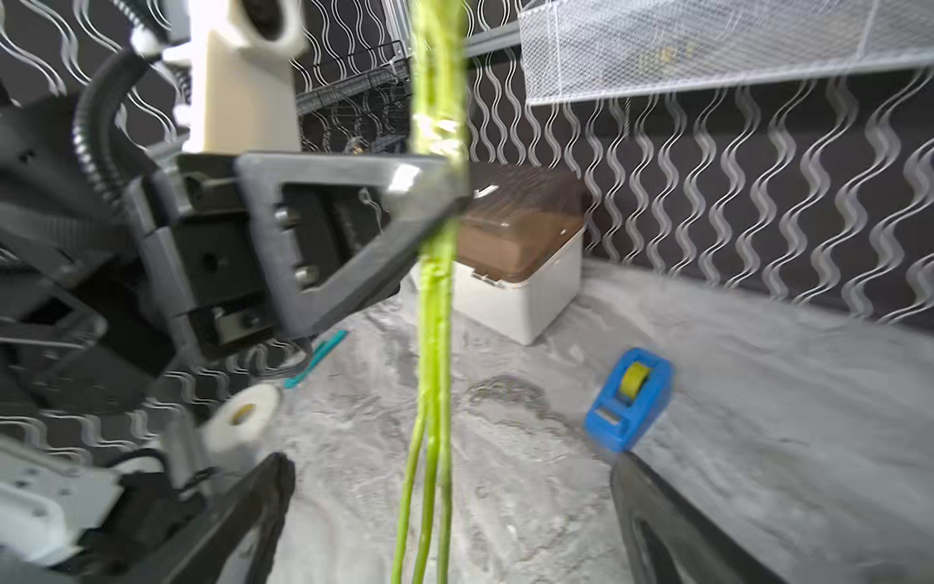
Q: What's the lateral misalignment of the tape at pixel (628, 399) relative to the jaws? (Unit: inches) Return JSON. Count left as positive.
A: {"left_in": -8.2}
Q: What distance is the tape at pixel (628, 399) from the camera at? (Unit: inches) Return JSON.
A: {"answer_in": 15.5}
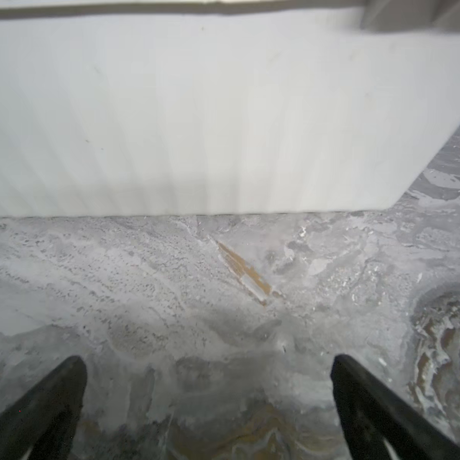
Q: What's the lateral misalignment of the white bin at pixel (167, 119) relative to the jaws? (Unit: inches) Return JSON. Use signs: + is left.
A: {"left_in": 0.8}
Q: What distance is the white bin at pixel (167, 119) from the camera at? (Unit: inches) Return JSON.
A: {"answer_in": 4.8}
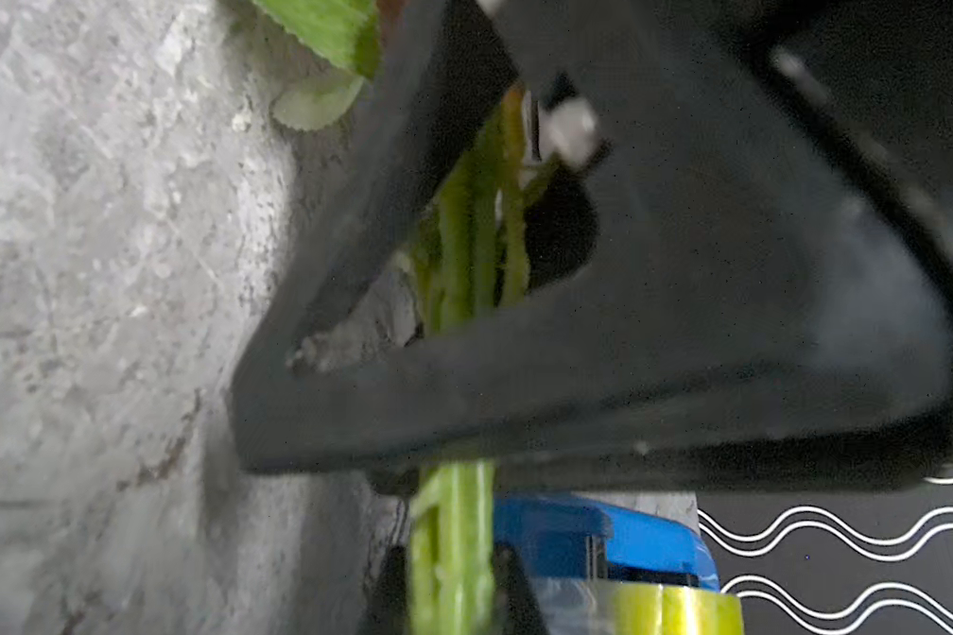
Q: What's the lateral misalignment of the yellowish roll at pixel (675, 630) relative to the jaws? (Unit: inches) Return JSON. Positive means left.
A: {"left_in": -2.4}
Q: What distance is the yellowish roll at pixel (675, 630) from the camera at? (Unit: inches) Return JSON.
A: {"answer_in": 6.8}
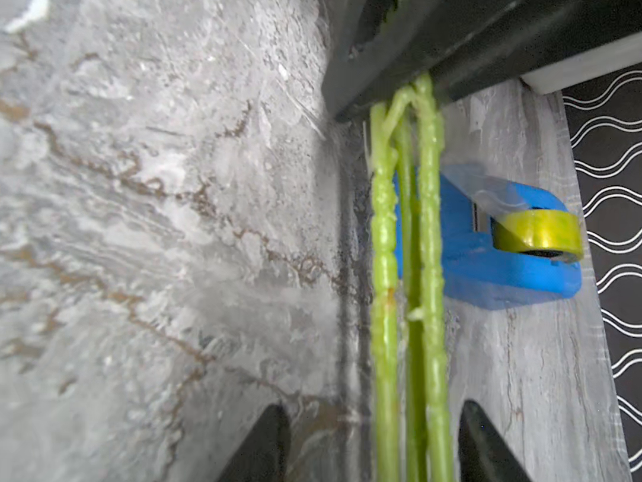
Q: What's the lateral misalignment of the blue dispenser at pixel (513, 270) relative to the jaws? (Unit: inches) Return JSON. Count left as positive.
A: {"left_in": -2.6}
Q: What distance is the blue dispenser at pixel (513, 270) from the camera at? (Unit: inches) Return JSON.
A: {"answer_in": 7.6}
